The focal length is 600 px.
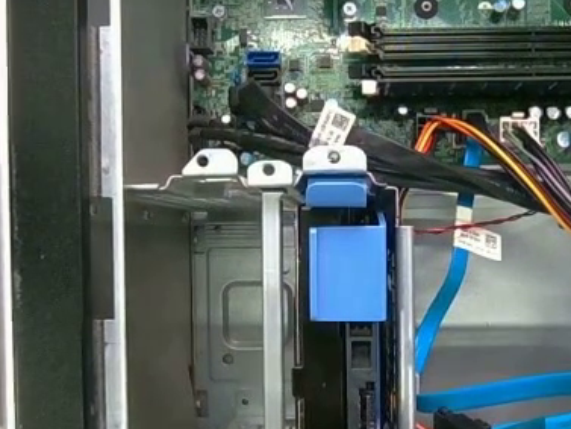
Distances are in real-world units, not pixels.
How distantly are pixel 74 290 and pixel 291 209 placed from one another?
6.2 centimetres

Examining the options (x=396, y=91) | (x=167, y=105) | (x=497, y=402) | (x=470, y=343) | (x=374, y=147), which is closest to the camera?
(x=497, y=402)

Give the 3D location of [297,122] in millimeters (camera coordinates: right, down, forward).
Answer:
(5, -37, 247)

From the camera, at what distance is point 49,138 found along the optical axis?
0.157 meters

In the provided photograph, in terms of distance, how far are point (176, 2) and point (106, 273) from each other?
6.88 inches

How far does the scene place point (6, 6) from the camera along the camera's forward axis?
0.159m

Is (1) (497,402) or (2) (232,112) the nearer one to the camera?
(1) (497,402)

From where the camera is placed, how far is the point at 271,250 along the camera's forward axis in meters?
0.170

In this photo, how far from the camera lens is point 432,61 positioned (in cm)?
29.5

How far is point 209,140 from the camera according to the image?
0.299 meters

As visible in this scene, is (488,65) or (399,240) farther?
(488,65)

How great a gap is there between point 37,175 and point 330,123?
0.379 ft

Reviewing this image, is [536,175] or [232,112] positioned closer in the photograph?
[536,175]

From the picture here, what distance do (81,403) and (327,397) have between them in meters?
0.066

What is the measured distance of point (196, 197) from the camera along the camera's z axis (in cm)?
20.3

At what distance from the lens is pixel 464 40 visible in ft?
0.968

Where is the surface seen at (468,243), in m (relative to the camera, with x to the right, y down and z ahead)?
(0.079, 0.012, 0.252)

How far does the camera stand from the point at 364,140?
0.780ft

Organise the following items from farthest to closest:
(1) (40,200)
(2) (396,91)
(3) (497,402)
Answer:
(2) (396,91), (3) (497,402), (1) (40,200)

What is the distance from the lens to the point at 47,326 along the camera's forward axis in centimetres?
15.5

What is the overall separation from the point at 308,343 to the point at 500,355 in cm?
18.2

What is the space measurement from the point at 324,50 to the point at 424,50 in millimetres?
50

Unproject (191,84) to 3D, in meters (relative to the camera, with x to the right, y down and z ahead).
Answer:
(-0.047, -0.065, 0.310)
